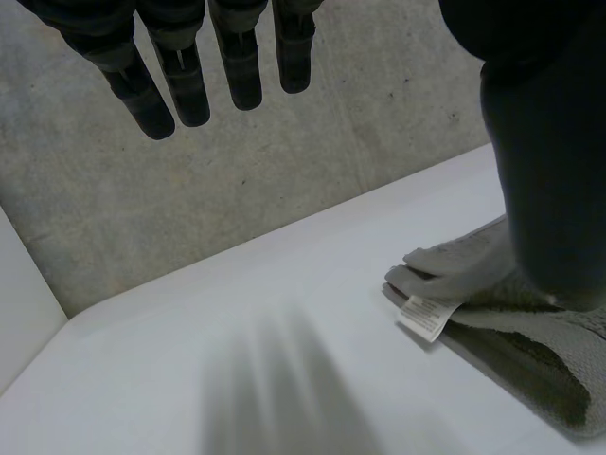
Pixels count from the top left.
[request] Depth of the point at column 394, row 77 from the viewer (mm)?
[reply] around 708 millimetres
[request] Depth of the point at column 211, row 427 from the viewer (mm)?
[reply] around 263 millimetres
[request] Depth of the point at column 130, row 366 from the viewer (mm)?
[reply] around 374 millimetres
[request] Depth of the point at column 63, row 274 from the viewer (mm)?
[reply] around 619 millimetres
